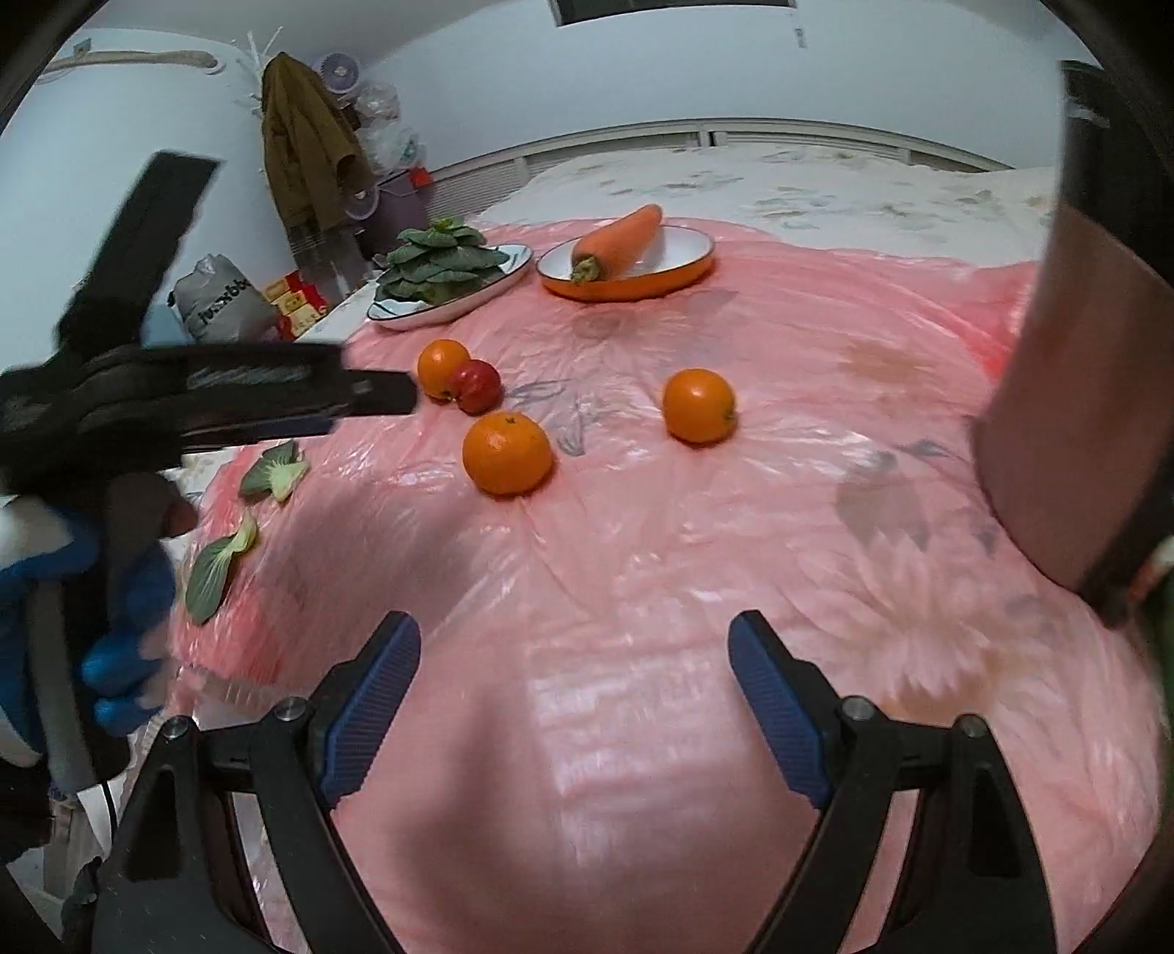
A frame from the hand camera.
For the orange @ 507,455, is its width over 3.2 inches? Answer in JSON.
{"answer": false}

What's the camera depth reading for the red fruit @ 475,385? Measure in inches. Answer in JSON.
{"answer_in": 10}

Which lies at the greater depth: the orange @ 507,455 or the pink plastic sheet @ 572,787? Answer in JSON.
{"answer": "orange"}

